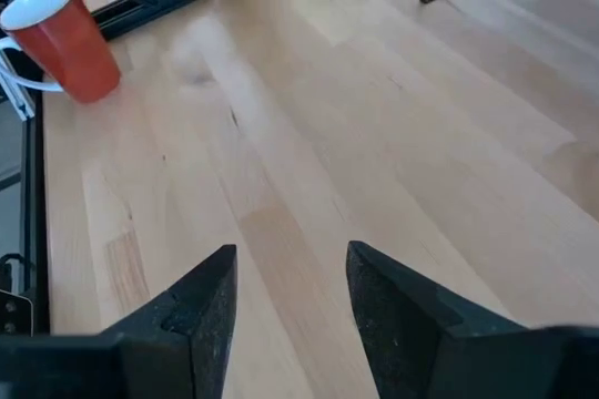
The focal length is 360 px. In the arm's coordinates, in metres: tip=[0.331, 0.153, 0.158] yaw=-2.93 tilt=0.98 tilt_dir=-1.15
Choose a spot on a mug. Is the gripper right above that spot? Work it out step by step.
Mug: at (50, 27)
Spot straight below the gripper: (347, 360)
Gap right in the image ≈ -0.273 m
Gap up in the image ≈ 0.343 m
Image right, in the arm's axes = (cos(yaw), sin(yaw)) = (cos(-2.93), sin(-2.93)) = (-0.978, -0.210)
Image up, in the arm's axes = (-sin(yaw), cos(yaw)) = (0.210, -0.978)
Move = gap right * image right + gap up * image up = -0.273 * (-0.978, -0.210) + 0.343 * (0.210, -0.978) = (0.339, -0.278) m
Goal = tip + move = (0.331, 0.153) + (0.339, -0.278) = (0.670, -0.125) m
Distance to move = sqrt(0.339^2 + (-0.278)^2) = 0.438 m
Lined up (within 0.02 m)? 0.438 >= 0.02, so no
